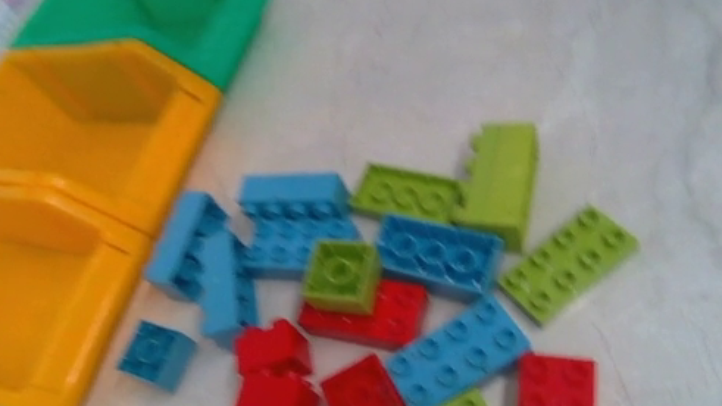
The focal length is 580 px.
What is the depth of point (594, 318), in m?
0.277
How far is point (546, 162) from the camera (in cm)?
32.9
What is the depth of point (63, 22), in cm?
48.2
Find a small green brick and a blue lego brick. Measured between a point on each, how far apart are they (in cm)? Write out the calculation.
Small green brick: at (591, 244), depth ≈ 28.6 cm
Blue lego brick: at (452, 359), depth ≈ 27.0 cm
Difference in the image plane ≈ 9.0 cm
Depth difference = 28.6 - 27.0 = 1.6 cm
Straight-line distance = √(difference in the image plane² + depth difference²) = √(9.0² + 1.6²) = 9.1 cm
